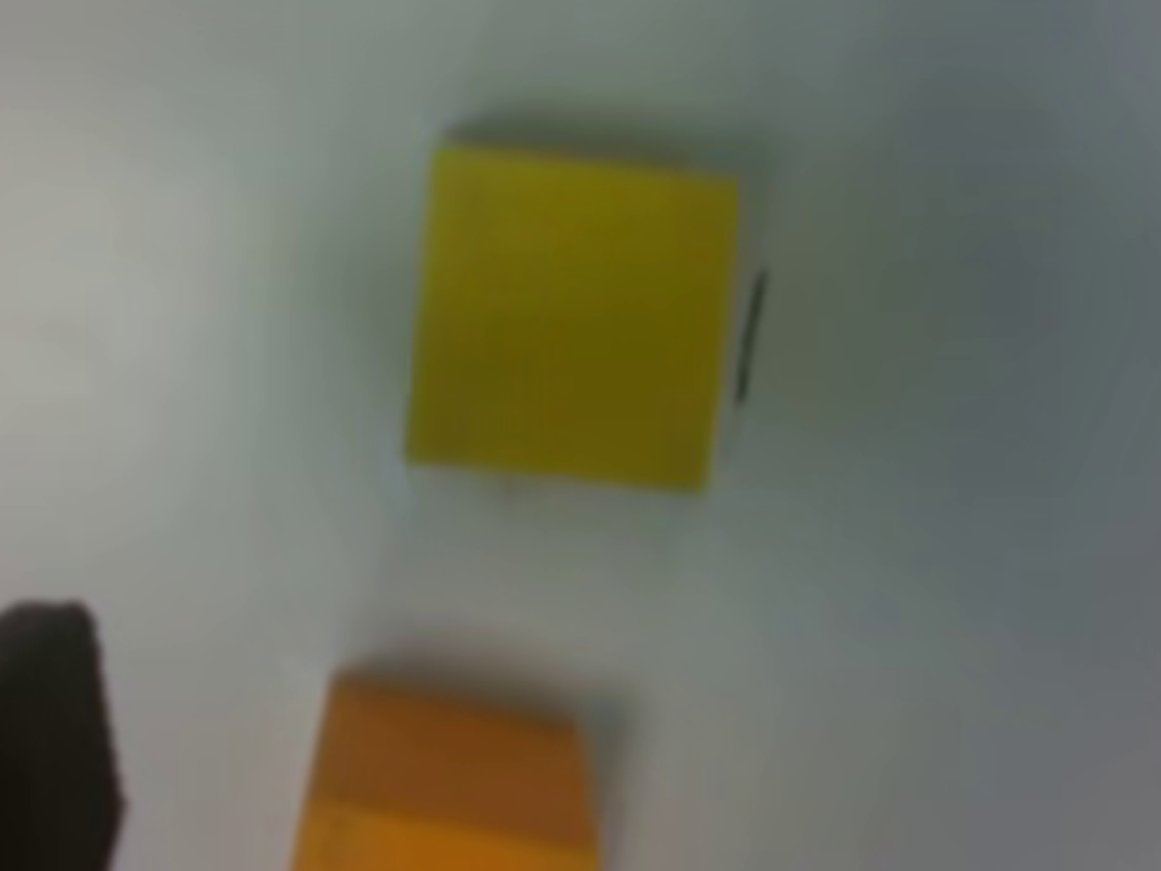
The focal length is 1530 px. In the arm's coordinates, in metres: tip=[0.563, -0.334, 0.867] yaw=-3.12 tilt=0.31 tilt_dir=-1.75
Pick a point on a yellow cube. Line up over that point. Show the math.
Yellow cube: at (575, 318)
Spot straight below the gripper: (567, 472)
Error right in the picture ≈ 0.000 m
Error up in the picture ≈ 0.020 m
Picture right, in the arm's axes = (cos(yaw), sin(yaw)) = (cos(-3.12), sin(-3.12)) = (-1.000, -0.022)
Picture up, in the arm's axes = (-sin(yaw), cos(yaw)) = (0.022, -1.000)
Move = error right * picture right + error up * picture up = 0.000 * (-1.000, -0.022) + 0.020 * (0.022, -1.000) = (0.000, -0.020) m
New position = tip + move = (0.563, -0.334) + (0.000, -0.020) = (0.563, -0.354) m
Distance to move = sqrt(0.000^2 + (-0.020)^2) = 0.02000 m
Lined up before moving (within 0.02 m)? 0.02000 >= 0.02, so no
